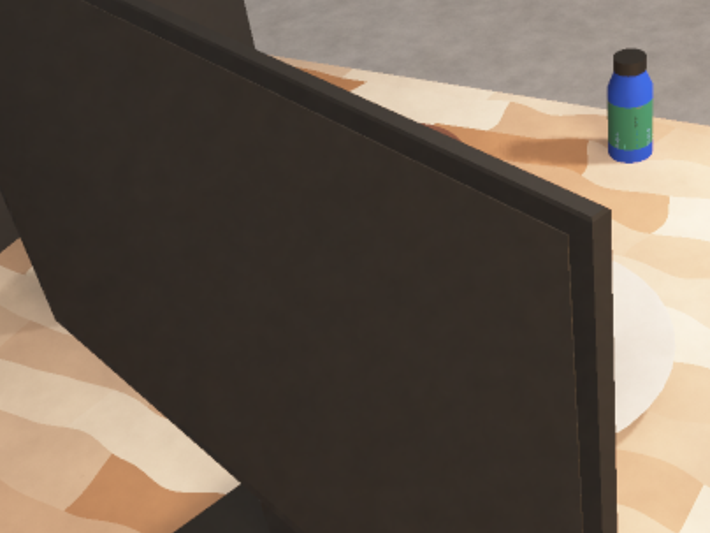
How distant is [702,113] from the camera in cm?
234.1

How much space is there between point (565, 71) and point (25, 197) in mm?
1976

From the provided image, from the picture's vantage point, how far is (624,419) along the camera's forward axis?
32.16 inches

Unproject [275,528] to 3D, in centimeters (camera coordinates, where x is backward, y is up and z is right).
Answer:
(-73.5, -17.0, -5.2)

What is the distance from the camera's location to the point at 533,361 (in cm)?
37.0

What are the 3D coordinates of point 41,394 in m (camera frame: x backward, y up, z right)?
(-0.965, -0.108, -0.264)

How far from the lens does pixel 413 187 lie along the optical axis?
0.37m

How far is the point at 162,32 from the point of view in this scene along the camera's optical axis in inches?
18.26

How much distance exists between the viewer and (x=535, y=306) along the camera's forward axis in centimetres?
35.3

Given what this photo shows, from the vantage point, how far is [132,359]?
75.4cm

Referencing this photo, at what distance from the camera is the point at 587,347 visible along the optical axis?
34.3 centimetres

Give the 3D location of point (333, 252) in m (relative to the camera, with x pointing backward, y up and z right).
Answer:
(-0.444, 0.005, -0.008)

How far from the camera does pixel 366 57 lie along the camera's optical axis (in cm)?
276.7
